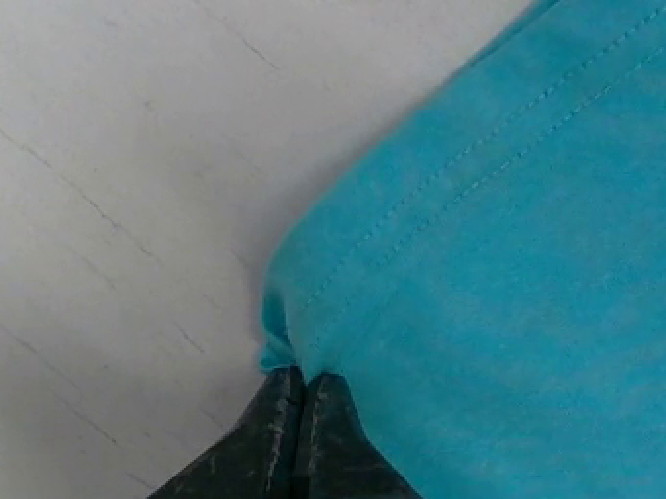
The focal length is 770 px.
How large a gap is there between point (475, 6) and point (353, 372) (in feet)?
0.238

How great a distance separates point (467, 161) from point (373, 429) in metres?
0.055

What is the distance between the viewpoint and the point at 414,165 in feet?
0.481

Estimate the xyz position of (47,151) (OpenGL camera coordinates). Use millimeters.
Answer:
(-56, 19, -152)

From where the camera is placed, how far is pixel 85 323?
0.154 metres

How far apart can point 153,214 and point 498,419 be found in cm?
7.9

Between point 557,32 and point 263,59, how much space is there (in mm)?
54

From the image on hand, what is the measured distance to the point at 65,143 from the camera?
152mm

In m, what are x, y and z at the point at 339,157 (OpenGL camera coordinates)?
(0.001, 0.017, -0.148)

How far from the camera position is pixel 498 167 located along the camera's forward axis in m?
0.146

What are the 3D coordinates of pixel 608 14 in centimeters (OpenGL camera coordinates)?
(5.0, 4.3, -14.2)

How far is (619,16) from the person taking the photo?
14.2cm

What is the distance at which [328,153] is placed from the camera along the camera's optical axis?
14.8 centimetres

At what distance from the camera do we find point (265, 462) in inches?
3.77

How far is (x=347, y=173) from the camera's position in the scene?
148mm

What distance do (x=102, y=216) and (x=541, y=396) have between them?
0.305ft

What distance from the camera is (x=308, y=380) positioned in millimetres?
140

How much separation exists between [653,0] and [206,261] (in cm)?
9.6
